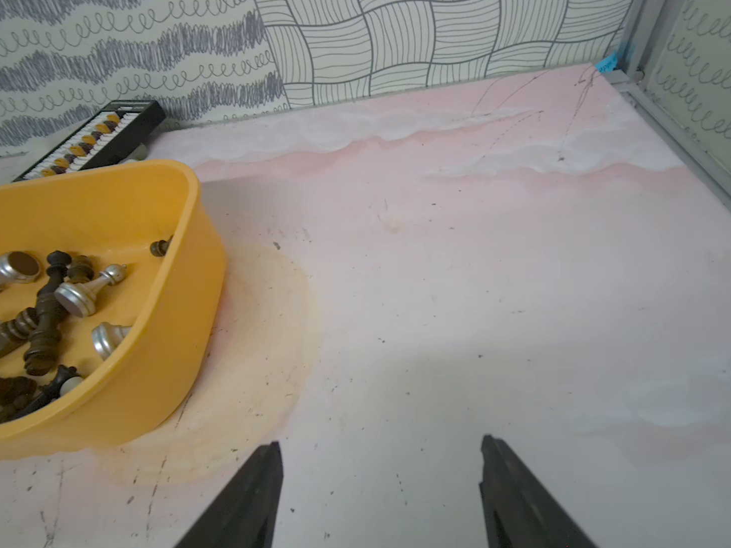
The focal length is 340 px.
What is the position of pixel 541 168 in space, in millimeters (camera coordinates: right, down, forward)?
(139, -78, 258)

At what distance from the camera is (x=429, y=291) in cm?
21.1

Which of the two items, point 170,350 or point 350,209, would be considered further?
point 350,209

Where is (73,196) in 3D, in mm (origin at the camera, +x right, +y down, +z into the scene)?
(-204, -51, 241)

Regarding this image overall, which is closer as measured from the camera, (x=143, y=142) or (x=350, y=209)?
(x=350, y=209)

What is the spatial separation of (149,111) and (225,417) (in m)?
0.335

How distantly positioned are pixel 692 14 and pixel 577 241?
27.9 centimetres

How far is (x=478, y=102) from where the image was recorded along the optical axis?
326 mm

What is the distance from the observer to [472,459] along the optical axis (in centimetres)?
15.5

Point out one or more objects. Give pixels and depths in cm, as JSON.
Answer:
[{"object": "box wall", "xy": [160, 349], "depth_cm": 16.3}]

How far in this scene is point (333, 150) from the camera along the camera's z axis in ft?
1.046

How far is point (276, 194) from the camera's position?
0.293 meters

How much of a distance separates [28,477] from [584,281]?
1.067ft

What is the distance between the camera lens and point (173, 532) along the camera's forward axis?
0.160 meters

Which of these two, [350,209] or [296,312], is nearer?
[296,312]

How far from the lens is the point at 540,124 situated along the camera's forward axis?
0.290 meters

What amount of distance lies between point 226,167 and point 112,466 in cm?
24.2

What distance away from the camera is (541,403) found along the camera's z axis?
0.536 feet
